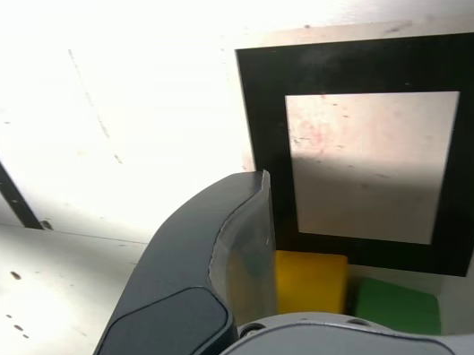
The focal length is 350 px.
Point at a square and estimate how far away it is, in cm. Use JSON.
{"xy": [369, 152], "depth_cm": 14.2}
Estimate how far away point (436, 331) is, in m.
0.162
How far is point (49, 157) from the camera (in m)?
0.201
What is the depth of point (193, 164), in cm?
17.2
